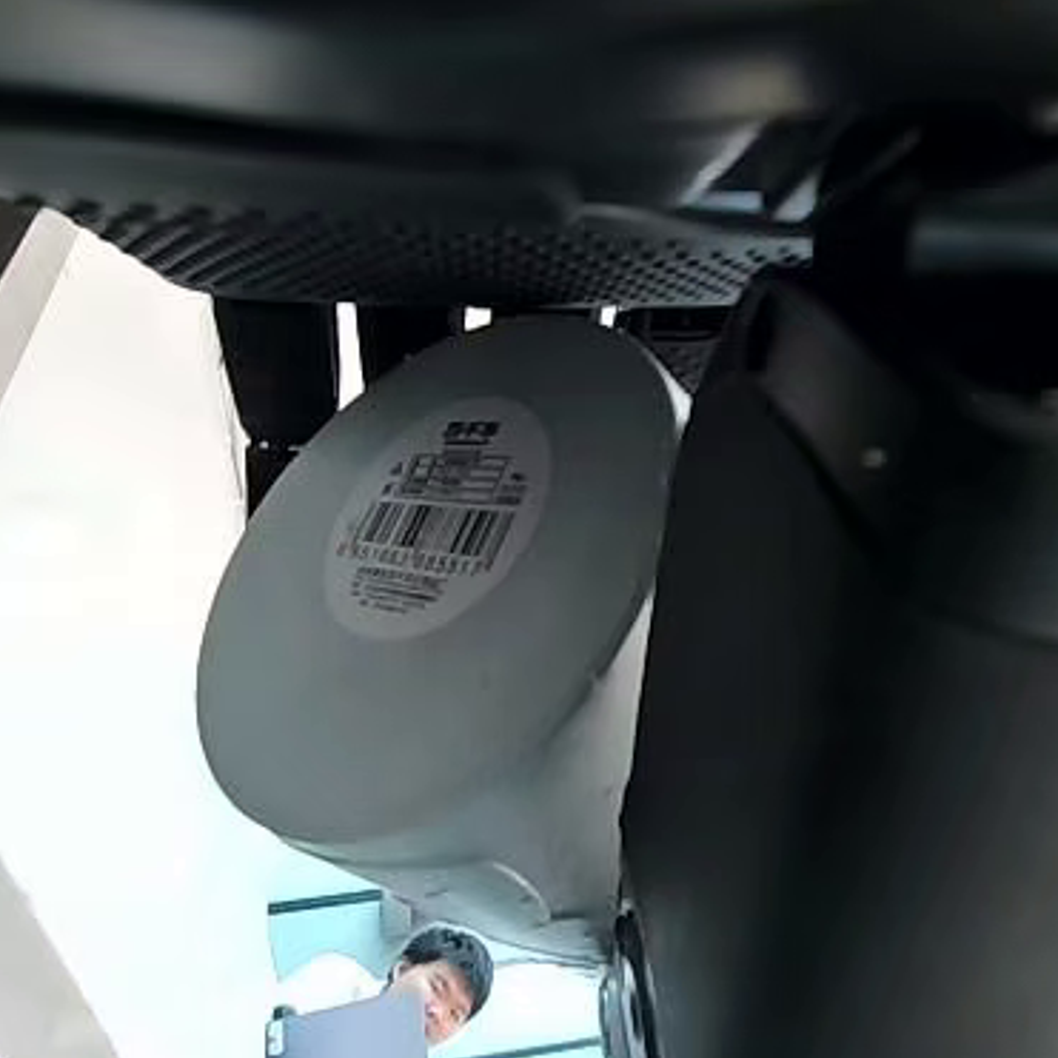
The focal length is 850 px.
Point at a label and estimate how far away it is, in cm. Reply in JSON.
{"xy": [443, 514], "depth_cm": 10.2}
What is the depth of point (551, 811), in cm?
8.3
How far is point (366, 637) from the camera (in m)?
0.100
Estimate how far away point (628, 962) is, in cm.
8.4
